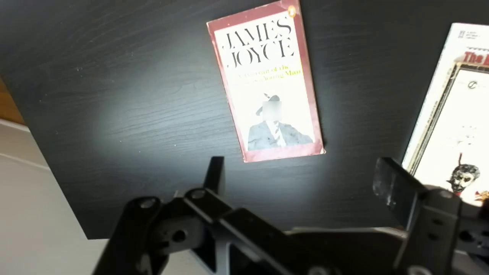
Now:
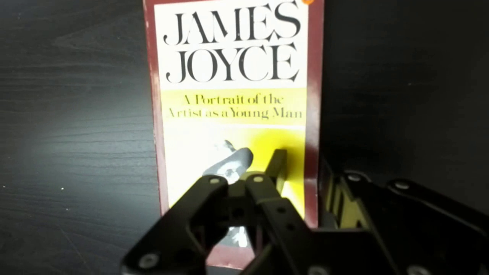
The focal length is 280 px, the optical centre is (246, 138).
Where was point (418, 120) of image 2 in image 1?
[358, 71]
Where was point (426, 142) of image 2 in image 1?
[363, 81]
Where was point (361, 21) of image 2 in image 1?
[321, 27]
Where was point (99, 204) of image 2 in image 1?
[198, 149]
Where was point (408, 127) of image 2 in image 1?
[353, 75]
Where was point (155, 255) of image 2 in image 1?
on the gripper
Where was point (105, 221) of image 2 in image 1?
[203, 157]
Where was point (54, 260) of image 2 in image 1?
[177, 186]
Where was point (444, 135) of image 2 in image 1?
[371, 76]
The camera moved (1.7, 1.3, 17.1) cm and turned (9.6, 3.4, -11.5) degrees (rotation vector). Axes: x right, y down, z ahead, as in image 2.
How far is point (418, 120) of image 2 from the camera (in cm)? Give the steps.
Same point in image 1: (358, 71)
Lens distortion: small
Without the rotation = (358, 71) rotated by (-9.6, -3.4, 11.5) degrees = (343, 141)
Shift in x = 343 - 418 = -75 px
Pixels from centre = 343 - 246 = 97 px
Depth = (focal length × move right - pixels from centre × move ahead) / shift = (280 × 1.7 - 97 × 17.1) / (-75) = (476 - 1658.7) / (-75) = -1182.7 / (-75) = 15.8 cm
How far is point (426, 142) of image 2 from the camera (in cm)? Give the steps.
Same point in image 1: (363, 81)
Lens distortion: small
Without the rotation = (363, 81) rotated by (-9.6, -3.4, 11.5) degrees = (347, 151)
Shift in x = 347 - 426 = -79 px
Pixels from centre = 347 - 246 = 101 px
Depth = (focal length × move right - pixels from centre × move ahead) / shift = (280 × 1.7 - 101 × 17.1) / (-79) = (476 - 1727.1) / (-79) = -1251.1 / (-79) = 15.8 cm
